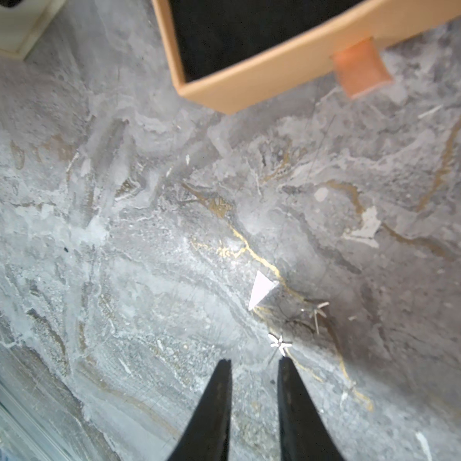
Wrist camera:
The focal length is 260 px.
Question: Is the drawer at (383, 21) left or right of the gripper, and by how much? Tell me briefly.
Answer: Something like 1.1 inches to the right.

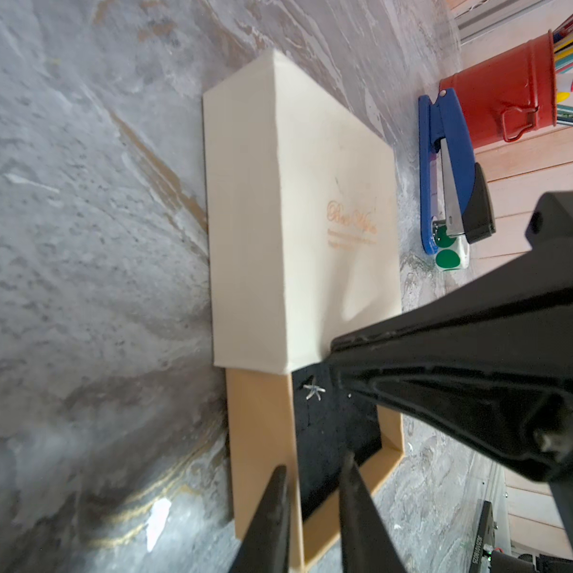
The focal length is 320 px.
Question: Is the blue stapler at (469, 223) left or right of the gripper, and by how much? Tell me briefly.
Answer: Something like 5.6 inches to the right.

